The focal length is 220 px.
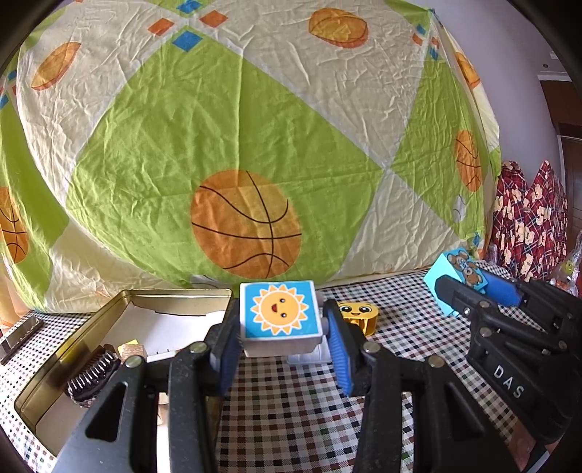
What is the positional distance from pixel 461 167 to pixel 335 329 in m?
0.538

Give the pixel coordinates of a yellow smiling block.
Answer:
[358,317]

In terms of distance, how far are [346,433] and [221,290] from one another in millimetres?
230

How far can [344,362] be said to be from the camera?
73 millimetres

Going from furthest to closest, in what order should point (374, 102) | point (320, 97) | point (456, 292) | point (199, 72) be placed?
1. point (374, 102)
2. point (320, 97)
3. point (199, 72)
4. point (456, 292)

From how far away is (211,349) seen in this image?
0.074 metres

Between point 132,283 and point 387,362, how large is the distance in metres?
0.381

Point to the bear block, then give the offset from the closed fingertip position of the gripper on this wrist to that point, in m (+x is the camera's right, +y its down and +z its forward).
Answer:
(457,271), offset (0.117, -0.019, -0.014)

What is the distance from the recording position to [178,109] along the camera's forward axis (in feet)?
0.759

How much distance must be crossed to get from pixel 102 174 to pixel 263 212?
246 mm

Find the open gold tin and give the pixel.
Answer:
[84, 335]

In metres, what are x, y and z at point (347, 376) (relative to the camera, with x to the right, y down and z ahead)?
(0.023, 0.046, 0.068)

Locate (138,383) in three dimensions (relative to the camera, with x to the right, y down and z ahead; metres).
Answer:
(-0.049, 0.046, 0.053)

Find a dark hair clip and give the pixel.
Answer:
(91, 375)

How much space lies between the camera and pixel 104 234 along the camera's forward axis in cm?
25.6

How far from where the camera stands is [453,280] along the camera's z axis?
0.114 m

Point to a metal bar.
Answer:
(18, 337)

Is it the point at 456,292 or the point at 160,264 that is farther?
the point at 160,264

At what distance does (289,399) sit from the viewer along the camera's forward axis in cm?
17.4

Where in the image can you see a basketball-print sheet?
[247, 146]

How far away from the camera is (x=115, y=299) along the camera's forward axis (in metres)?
0.261

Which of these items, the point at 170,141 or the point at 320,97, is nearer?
the point at 170,141

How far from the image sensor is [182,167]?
0.256 metres
